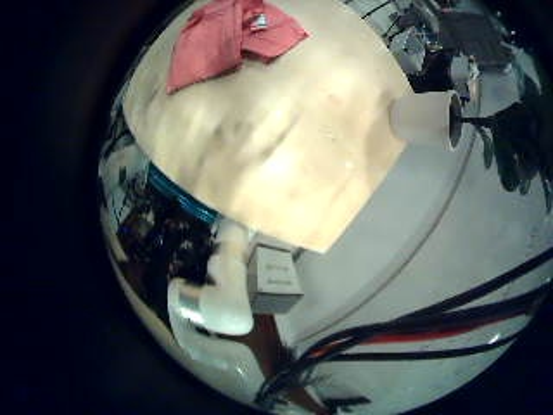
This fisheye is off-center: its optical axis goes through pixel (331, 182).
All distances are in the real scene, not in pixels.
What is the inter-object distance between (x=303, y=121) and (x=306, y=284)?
1.31 m

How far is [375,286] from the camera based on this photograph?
648 mm

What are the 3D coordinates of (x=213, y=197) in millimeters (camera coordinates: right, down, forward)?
(-313, 40, 265)

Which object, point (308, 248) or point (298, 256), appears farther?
point (298, 256)

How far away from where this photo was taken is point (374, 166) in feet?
1.48

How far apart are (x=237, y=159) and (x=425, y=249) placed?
91.4cm

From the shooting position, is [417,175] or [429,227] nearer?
[429,227]

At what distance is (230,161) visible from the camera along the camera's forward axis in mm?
262

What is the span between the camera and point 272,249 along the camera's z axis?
46.21 inches

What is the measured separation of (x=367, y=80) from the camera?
0.33m

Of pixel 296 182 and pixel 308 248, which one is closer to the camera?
pixel 296 182

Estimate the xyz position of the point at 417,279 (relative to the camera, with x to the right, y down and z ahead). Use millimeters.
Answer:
(466, 525, 514)

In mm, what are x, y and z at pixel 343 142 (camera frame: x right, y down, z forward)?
(33, -117, 369)

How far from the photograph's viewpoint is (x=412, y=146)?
3.110ft

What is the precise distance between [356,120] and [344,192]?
23.5 centimetres

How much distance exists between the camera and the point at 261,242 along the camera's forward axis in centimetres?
115.8

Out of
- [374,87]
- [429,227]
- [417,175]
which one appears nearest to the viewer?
[374,87]

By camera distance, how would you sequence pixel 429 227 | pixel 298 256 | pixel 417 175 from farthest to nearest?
pixel 298 256 > pixel 417 175 > pixel 429 227

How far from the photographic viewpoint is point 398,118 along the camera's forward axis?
1.197ft

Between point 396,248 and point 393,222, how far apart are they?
6.79 inches

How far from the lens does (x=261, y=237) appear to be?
3.740ft

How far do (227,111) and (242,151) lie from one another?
0.10m

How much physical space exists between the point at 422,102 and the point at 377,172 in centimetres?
27.7
